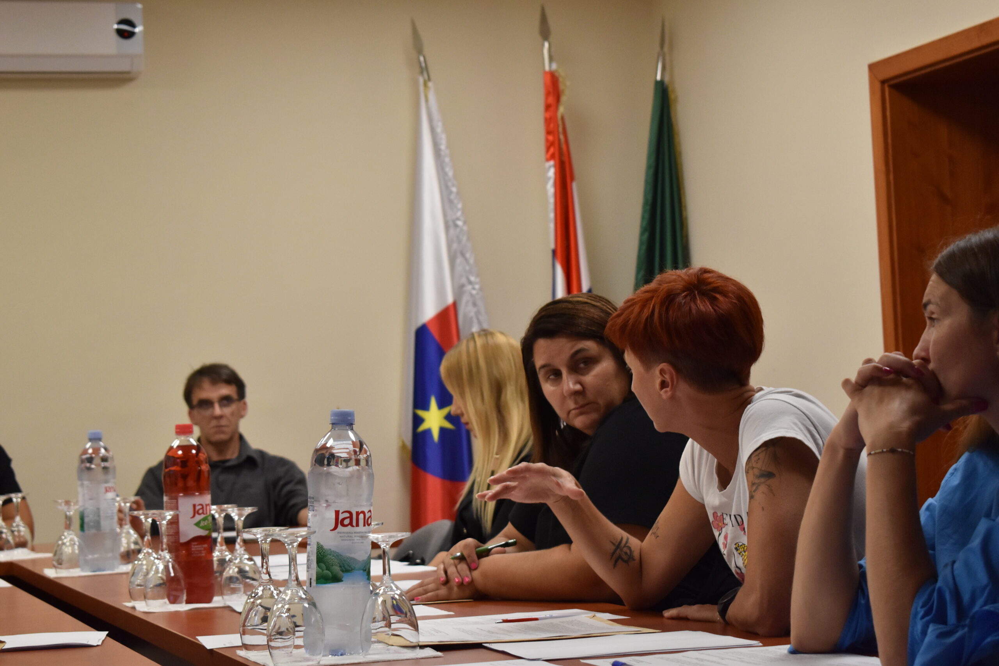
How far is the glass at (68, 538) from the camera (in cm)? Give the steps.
Edge pixels: (64, 499), (65, 569)
Real span ≈ 15.9 cm
Apparent span = √((65 − 64)² + (569 − 499)²) = 70 px
Focal length ≈ 2270 px
Depth = focal length × real span ÷ apparent span = 2270 × 15.9 ÷ 70 = 515.6 cm
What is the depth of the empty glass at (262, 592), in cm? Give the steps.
Edge pixels: (267, 527), (256, 649)
Real span ≈ 16.7 cm
Apparent span = √((267 − 256)² + (649 − 527)²) = 122 px
Depth = focal length × real span ÷ apparent span = 2270 × 16.7 ÷ 122 = 310.7 cm
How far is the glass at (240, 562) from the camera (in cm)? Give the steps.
Edge pixels: (249, 507), (237, 610)
Real span ≈ 18.6 cm
Apparent span = √((249 − 237)² + (610 − 507)²) = 104 px
Depth = focal length × real span ÷ apparent span = 2270 × 18.6 ÷ 104 = 406.0 cm
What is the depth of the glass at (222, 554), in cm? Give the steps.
Edge pixels: (220, 505), (220, 593)
Real span ≈ 16.6 cm
Apparent span = 593 − 505 = 88 px
Depth = focal length × real span ÷ apparent span = 2270 × 16.6 ÷ 88 = 428.2 cm
